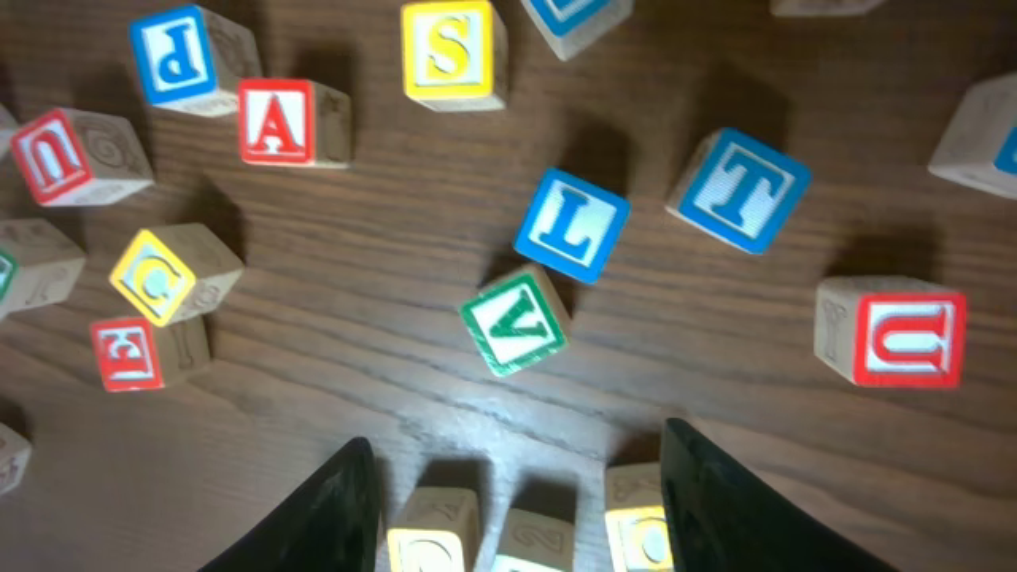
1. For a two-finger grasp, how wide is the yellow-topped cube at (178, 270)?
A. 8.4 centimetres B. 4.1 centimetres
B
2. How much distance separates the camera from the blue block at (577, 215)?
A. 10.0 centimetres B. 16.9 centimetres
B
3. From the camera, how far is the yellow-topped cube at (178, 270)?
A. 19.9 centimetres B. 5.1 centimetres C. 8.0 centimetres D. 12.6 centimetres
A
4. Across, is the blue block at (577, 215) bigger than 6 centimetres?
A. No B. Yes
A
